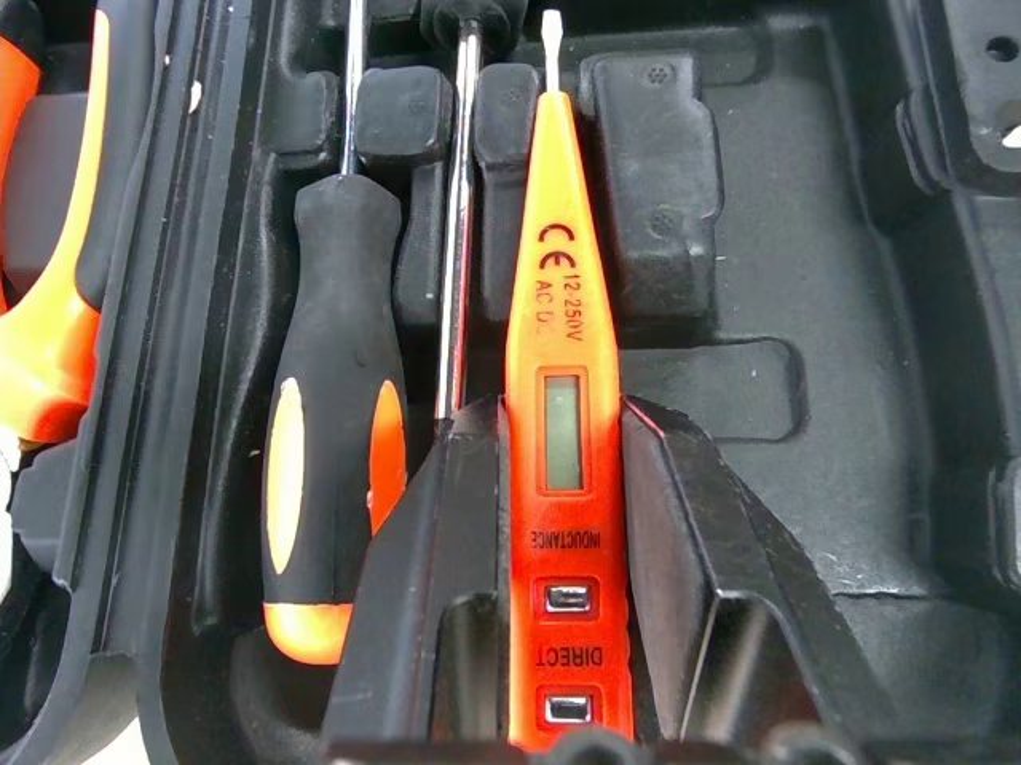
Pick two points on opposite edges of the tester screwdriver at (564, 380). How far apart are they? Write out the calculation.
True size ≈ 1.7 cm
Endpoints: (506, 381), (617, 380)
Apparent size = √((617 − 506)² + (381 − 380)²) = 111 px
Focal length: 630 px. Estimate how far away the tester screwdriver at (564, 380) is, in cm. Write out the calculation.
Depth = focal length × true size / apparent size = 630 × 1.7 / 111 = 9.6 cm
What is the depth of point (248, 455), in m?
0.109
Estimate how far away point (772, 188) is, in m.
0.123
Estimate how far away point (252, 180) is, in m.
0.118
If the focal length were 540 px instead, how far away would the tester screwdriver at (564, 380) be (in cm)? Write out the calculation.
Depth = focal length × true size / apparent size = 540 × 1.7 / 111 = 8.3 cm
